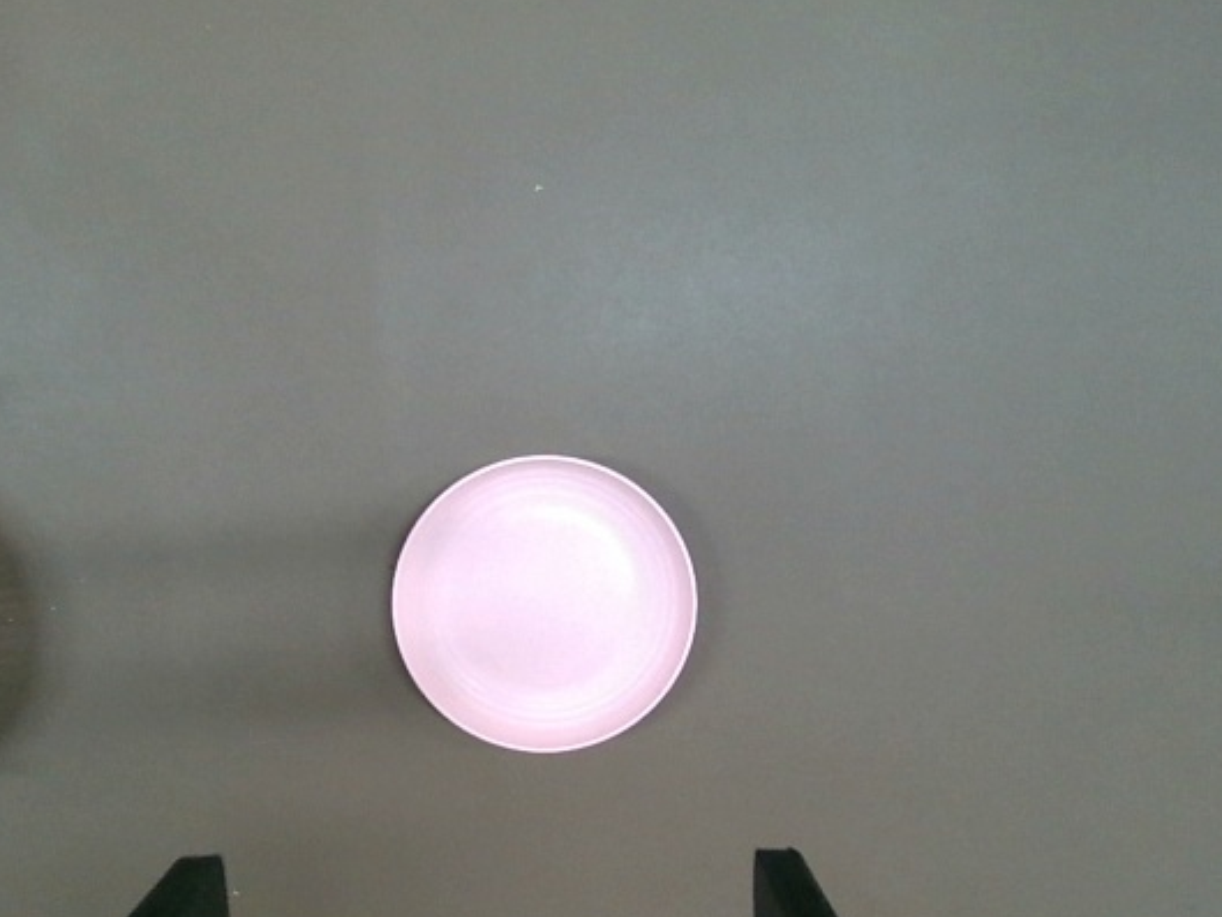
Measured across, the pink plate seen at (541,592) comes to 20 cm.
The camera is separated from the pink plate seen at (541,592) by 59 cm.
